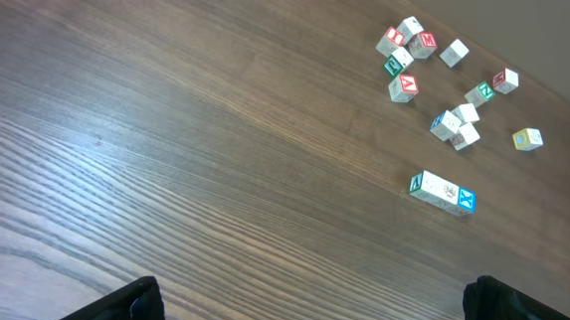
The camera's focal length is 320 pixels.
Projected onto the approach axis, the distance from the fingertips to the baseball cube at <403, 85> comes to 17 inches.
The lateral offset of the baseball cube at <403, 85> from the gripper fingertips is 5 inches right.
